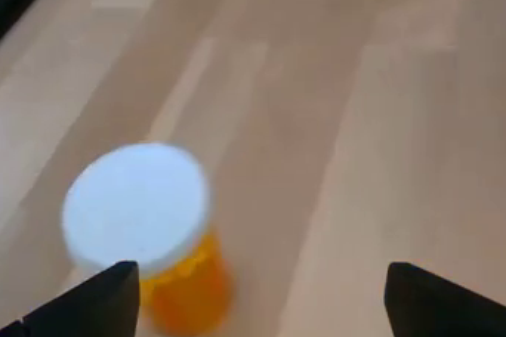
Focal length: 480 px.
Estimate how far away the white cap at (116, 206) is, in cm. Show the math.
True size ≈ 4.4 cm
Edge pixels: (65, 200), (208, 217)
Size in pixels = √((208 − 65)² + (217 − 200)²) = 144 px
Depth = focal length × true size / size in pixels = 480 × 4.4 / 144 = 14.7 cm
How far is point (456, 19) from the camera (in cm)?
24.9
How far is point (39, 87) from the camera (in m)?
0.283
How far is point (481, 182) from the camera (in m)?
0.193
